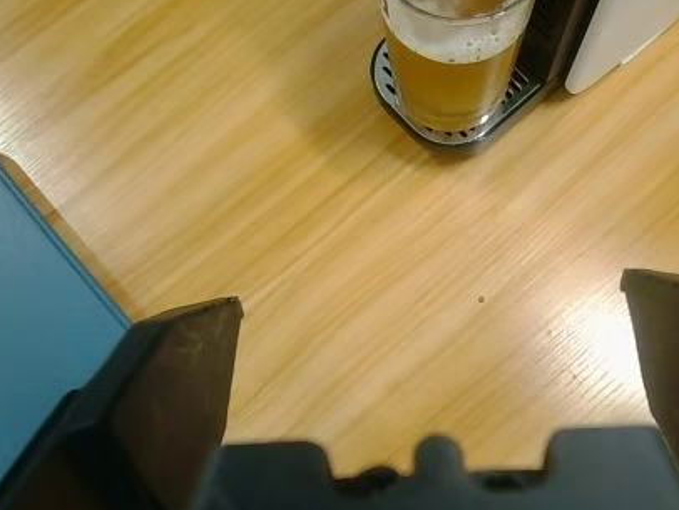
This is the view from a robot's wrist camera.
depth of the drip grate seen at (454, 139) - 287 millimetres
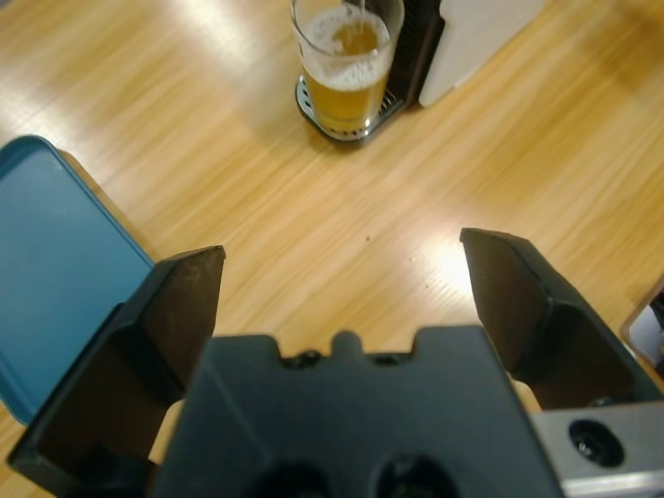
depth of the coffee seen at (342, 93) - 225 millimetres
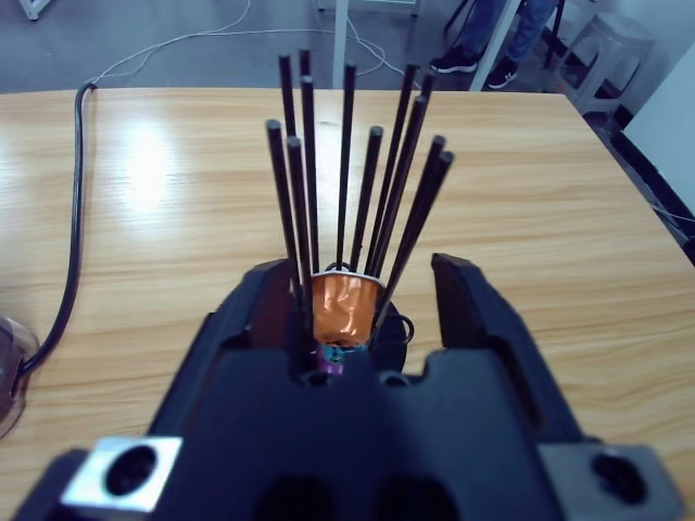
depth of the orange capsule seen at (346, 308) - 117 millimetres
